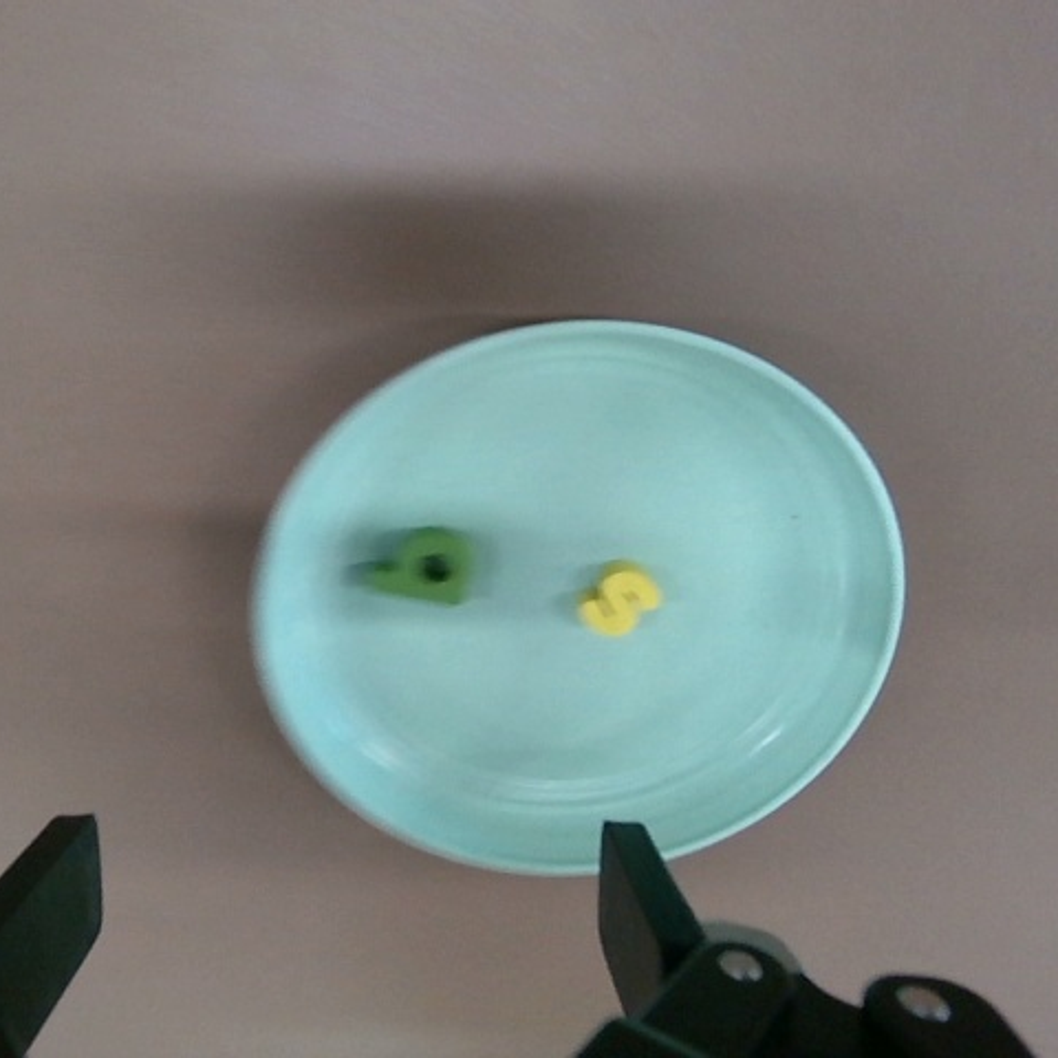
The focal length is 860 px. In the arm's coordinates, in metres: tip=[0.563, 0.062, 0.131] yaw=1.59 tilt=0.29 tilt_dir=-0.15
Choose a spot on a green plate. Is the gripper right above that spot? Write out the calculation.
Green plate: pixel (763, 730)
Where the gripper would land: (395, 568)
Error right in the image ≈ 0.125 m
Error up in the image ≈ -0.059 m
Image right, in the arm's axes = (cos(yaw), sin(yaw)) = (cos(1.59), sin(1.59)) = (-0.019, 1.000)
Image up, in the arm's axes = (-sin(yaw), cos(yaw)) = (-1.000, -0.019)
Move = error right × image right + error up × image up = 0.125 × (-0.019, 1.000) + (-0.059) × (-1.000, -0.019) = (0.057, 0.126) m
Target = tip + move = (0.563, 0.062) + (0.057, 0.126) = (0.620, 0.188) m
Distance to move = √(0.057² + 0.126²) = 0.138 m
Lined up (within 0.02 m)? 0.138 ≥ 0.02, so no
